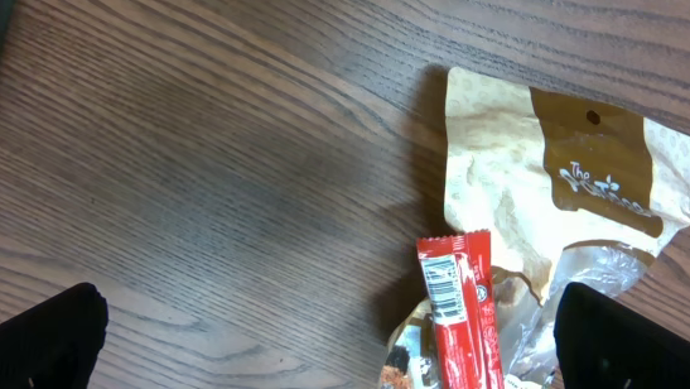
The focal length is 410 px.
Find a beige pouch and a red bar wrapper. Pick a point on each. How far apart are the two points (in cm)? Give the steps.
Beige pouch: at (570, 169), depth ~ 18.7 cm
Red bar wrapper: at (453, 255), depth ~ 18.8 cm
Gap in the image plane ~ 6.7 cm
Depth gap = 18.8 - 18.7 = 0.1 cm
Straight-line distance = sqrt(gap in the image plane**2 + depth gap**2) = sqrt(6.7**2 + 0.1**2) = 6.7 cm
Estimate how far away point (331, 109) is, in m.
0.21
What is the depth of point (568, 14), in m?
0.21
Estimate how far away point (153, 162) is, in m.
0.22
